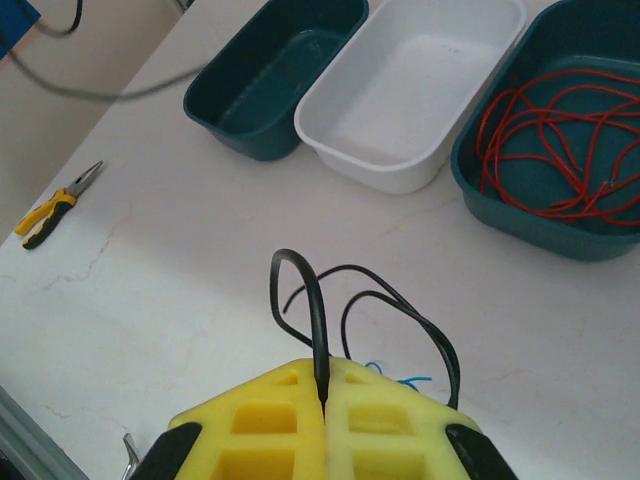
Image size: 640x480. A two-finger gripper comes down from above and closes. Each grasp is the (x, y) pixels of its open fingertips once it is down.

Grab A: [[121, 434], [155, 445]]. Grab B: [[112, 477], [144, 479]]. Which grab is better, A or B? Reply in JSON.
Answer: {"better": "A", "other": "misses"}

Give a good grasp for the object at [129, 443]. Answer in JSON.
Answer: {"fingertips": [[120, 444], [151, 447]]}

